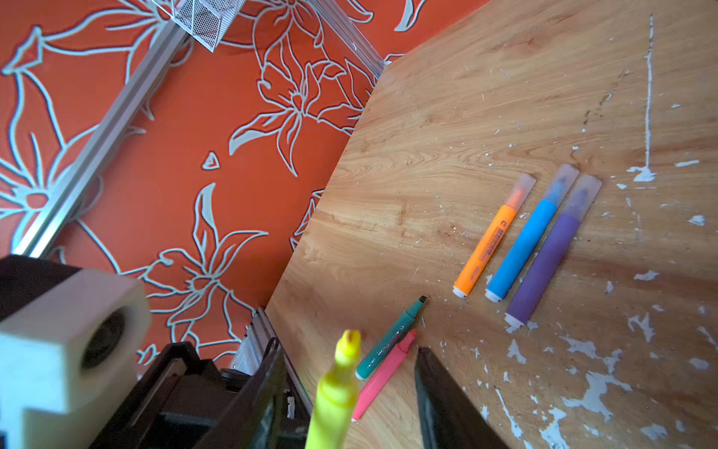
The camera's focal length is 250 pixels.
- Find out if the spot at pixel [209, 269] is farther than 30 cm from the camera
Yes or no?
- yes
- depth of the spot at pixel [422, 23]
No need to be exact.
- 60 cm
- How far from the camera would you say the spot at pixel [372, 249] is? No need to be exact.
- 41 cm
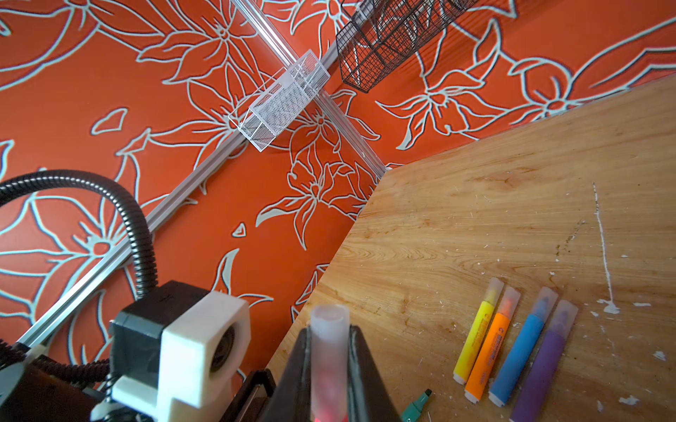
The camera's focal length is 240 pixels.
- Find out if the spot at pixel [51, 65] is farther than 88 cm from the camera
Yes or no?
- no
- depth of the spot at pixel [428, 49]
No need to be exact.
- 53 cm
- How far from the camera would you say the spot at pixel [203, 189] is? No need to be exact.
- 61 cm
